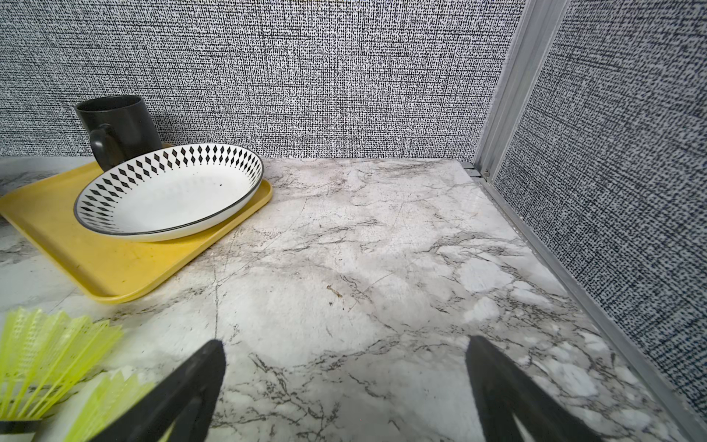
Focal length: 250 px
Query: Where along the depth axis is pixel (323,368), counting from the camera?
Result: 19.1 centimeters
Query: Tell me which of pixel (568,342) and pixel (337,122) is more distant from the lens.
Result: Pixel (337,122)
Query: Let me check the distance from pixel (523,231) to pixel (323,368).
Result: 29.8 centimeters
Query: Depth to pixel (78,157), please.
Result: 45.6 centimeters
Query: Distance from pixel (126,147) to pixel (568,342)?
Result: 54.8 centimeters
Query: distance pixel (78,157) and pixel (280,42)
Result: 42.6 centimeters
